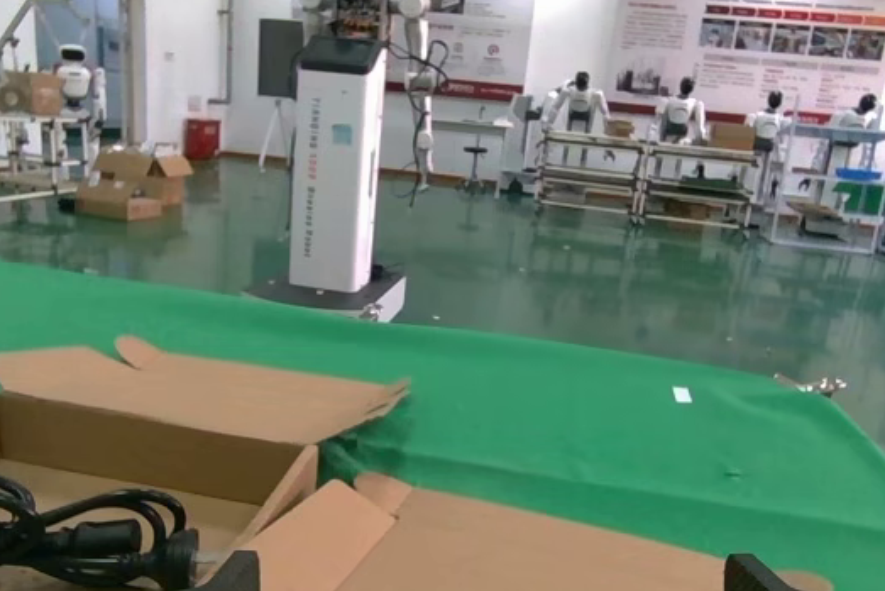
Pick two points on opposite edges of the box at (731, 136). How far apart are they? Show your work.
Physical size ≈ 38.1 cm
Endpoints: (710, 134), (754, 139)
Apparent size = √((754 − 710)² + (139 − 134)²) = 44 px
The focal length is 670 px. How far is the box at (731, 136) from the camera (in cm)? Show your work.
Distance from the camera = focal length × physical size ÷ apparent size = 670 × 38.1 ÷ 44 = 580.2 cm
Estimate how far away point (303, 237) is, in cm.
260.0
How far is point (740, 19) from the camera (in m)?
6.09
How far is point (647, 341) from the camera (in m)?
3.29
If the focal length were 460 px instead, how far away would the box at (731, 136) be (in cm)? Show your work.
Distance from the camera = focal length × physical size ÷ apparent size = 460 × 38.1 ÷ 44 = 398.3 cm
